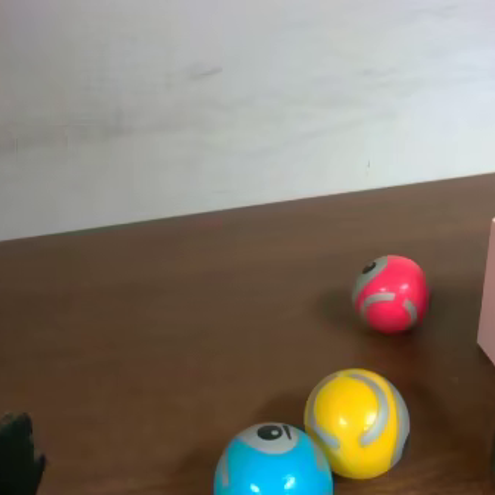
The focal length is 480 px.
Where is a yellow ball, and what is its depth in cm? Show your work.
Position in the image: (355, 407)
Opposite edges: (329, 377), (390, 467)
Span in pixels = √((390 - 329)² + (467 - 377)²) = 109 px
True span ≈ 5.6 cm
Distance from the camera = focal length · true span / span in pixels = 480 · 5.6 / 109 = 24.7 cm
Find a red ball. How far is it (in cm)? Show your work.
Position in the image: (392, 292)
Opposite edges: (365, 266), (419, 320)
Span in pixels = √((419 - 365)² + (320 - 266)²) = 76 px
True span ≈ 5.6 cm
Distance from the camera = focal length · true span / span in pixels = 480 · 5.6 / 76 = 35.4 cm
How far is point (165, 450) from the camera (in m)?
0.309
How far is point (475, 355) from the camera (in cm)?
34.5
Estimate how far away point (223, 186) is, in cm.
61.0
